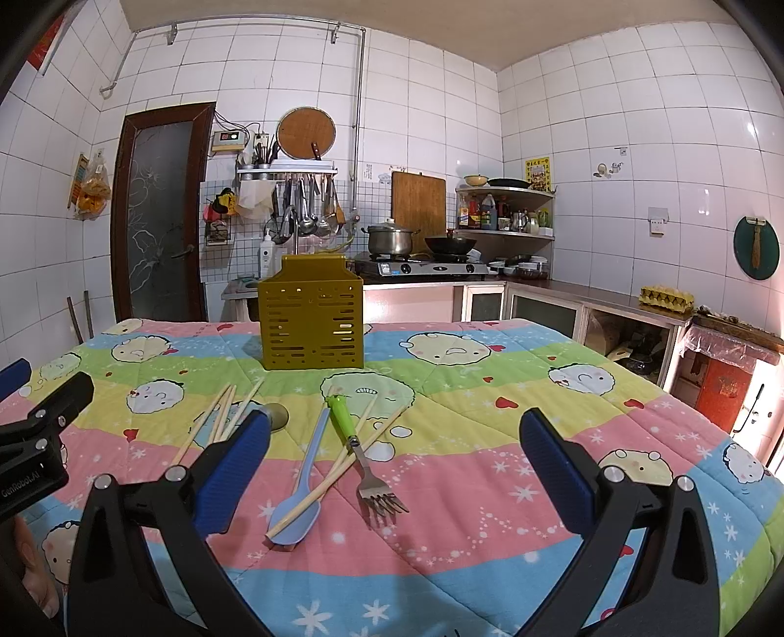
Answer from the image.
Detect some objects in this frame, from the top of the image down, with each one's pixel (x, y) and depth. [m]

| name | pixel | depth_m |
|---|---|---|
| round wooden cutting board | [300, 128] | 1.510 |
| rectangular wooden cutting board | [419, 201] | 1.978 |
| metal spoon | [329, 210] | 1.684 |
| stainless steel pot | [519, 219] | 1.910 |
| metal spoon | [307, 224] | 1.607 |
| metal spoon | [323, 230] | 1.686 |
| stainless steel pot | [388, 237] | 1.551 |
| black wok | [450, 245] | 1.698 |
| gas stove | [366, 268] | 1.577 |
| yellow utensil holder | [310, 311] | 0.415 |
| green handled fork | [374, 491] | 0.195 |
| blue plastic spoon | [296, 530] | 0.150 |

